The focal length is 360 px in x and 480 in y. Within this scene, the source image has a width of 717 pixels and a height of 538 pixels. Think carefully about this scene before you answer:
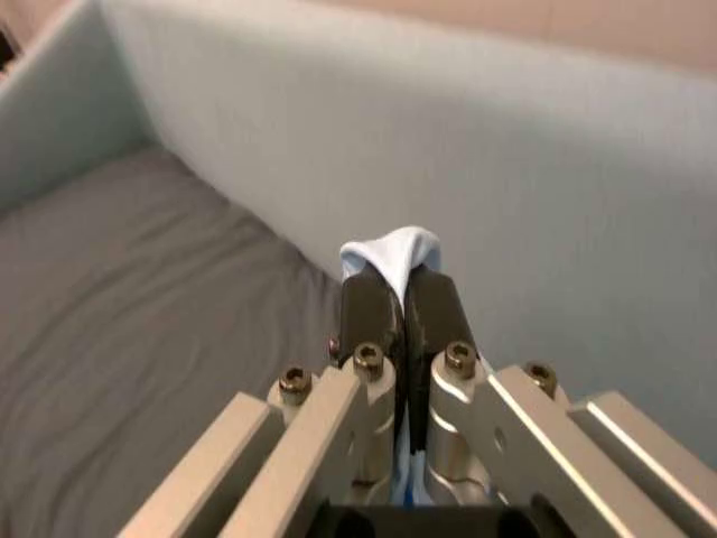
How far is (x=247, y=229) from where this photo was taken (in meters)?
0.92

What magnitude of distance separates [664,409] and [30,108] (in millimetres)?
1444

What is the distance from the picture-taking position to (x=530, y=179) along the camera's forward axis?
430 mm

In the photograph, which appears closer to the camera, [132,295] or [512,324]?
[512,324]

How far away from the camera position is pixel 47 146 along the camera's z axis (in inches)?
41.05

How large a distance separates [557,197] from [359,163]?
0.30 m

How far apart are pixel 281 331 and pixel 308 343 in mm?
60

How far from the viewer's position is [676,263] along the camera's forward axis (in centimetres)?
35.8

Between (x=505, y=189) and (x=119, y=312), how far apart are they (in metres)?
0.76

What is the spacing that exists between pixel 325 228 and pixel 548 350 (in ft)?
1.43

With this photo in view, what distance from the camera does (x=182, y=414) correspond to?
61.0 cm

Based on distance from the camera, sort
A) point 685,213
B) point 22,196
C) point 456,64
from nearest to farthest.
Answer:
point 685,213 < point 456,64 < point 22,196

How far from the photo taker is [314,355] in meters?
0.66

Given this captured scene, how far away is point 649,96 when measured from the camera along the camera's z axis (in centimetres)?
37.0

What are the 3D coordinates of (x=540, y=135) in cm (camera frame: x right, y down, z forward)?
(21.1, -11.6, 41.2)

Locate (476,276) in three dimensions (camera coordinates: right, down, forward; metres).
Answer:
(0.177, 0.005, 0.529)

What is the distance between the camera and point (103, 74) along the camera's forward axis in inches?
41.07

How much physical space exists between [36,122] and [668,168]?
138.3 cm

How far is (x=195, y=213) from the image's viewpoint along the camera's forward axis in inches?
38.08

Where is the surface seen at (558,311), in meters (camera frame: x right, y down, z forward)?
(0.259, 0.038, 0.461)

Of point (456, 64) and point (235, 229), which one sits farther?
point (235, 229)

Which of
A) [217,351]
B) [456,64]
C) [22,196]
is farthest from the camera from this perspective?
[22,196]

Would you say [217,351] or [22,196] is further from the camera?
[22,196]
